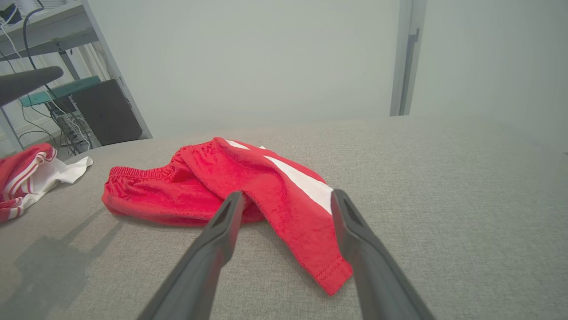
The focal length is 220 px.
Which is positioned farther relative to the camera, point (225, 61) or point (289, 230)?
point (225, 61)

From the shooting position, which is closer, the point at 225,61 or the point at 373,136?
the point at 373,136

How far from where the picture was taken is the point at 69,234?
0.275 meters

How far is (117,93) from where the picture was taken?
1.595 meters

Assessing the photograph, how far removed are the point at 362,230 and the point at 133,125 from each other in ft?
6.893

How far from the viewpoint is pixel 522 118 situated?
0.664 m

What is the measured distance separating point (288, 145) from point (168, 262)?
0.244m

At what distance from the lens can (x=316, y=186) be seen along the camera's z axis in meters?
0.227

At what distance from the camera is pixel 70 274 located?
229mm

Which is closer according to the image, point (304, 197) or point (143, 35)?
point (304, 197)

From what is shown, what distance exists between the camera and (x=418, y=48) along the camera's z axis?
607 mm

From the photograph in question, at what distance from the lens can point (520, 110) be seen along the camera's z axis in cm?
65.3

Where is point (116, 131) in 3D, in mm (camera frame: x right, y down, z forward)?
(-1183, -334, 1523)

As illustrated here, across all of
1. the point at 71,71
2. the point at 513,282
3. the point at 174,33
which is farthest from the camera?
the point at 71,71

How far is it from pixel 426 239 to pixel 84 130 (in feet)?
5.772

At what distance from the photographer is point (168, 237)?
24.3 centimetres

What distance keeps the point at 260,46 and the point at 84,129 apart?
1.293 meters

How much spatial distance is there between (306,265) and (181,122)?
2.832ft

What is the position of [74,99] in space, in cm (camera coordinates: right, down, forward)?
(-119.9, -45.3, 121.0)

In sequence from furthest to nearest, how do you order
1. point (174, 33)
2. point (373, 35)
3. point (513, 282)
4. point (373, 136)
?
point (174, 33) → point (373, 35) → point (373, 136) → point (513, 282)

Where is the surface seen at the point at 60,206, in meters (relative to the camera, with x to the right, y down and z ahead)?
(-0.350, 0.043, 0.330)

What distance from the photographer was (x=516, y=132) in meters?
0.328

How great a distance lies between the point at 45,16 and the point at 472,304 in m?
1.332
